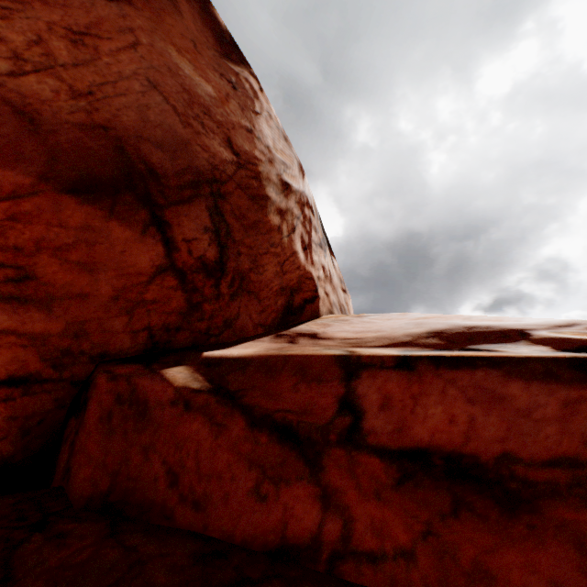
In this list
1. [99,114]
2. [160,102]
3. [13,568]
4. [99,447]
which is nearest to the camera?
[13,568]

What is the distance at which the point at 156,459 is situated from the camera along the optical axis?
11.5 ft

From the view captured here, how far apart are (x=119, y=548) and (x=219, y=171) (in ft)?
17.7

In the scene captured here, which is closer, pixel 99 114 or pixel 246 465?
pixel 246 465

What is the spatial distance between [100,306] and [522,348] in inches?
242

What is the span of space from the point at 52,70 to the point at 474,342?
305 inches

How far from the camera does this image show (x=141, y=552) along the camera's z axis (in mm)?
2717

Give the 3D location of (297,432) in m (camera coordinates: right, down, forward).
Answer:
(0.05, 1.60, 3.38)

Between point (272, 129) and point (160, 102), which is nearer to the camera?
point (160, 102)

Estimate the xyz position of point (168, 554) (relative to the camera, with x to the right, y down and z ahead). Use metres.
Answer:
(-1.15, 2.40, 2.70)

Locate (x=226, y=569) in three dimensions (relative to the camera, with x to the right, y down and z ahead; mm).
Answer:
(-585, 2394, 2549)

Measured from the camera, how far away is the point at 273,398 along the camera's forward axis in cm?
394

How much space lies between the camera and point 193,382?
420cm

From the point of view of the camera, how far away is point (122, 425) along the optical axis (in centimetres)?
381

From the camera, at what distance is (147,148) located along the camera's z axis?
196 inches

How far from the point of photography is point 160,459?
3492mm

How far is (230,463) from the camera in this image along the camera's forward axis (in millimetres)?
3332

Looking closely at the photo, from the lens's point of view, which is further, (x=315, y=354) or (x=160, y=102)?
(x=160, y=102)

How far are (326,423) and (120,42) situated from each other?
7425 millimetres

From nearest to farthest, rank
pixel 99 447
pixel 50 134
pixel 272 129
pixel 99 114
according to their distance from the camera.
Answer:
pixel 99 447, pixel 50 134, pixel 99 114, pixel 272 129

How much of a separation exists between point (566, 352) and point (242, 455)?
382 cm

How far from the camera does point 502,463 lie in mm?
2719

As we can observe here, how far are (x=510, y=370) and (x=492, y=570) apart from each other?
183 centimetres
